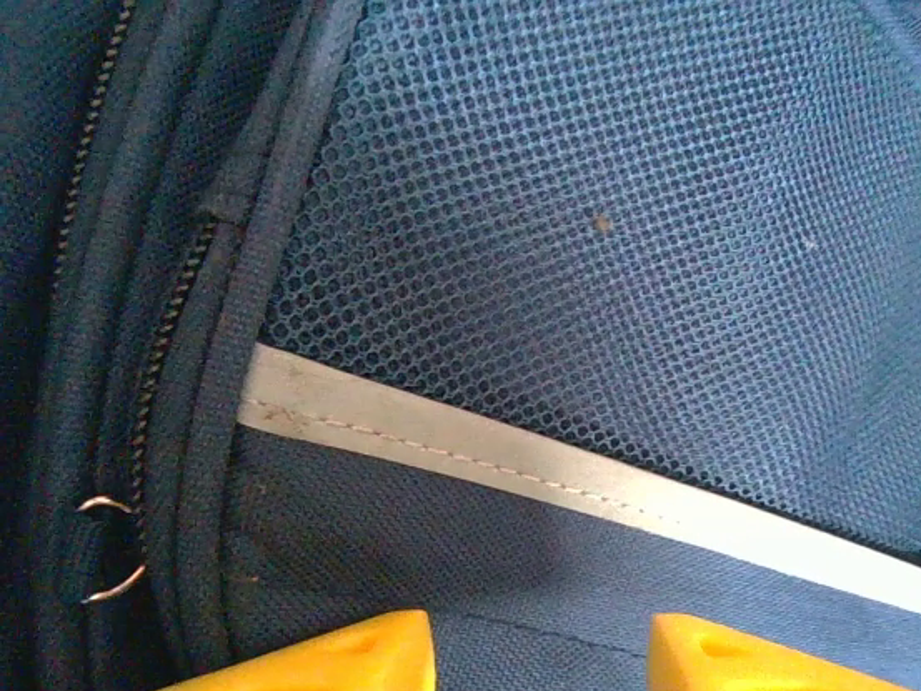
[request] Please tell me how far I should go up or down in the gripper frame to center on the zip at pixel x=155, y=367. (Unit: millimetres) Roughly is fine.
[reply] Up 43 millimetres.
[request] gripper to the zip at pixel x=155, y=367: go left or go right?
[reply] Left.
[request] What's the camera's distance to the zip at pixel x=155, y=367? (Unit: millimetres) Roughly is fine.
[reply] About 75 millimetres.
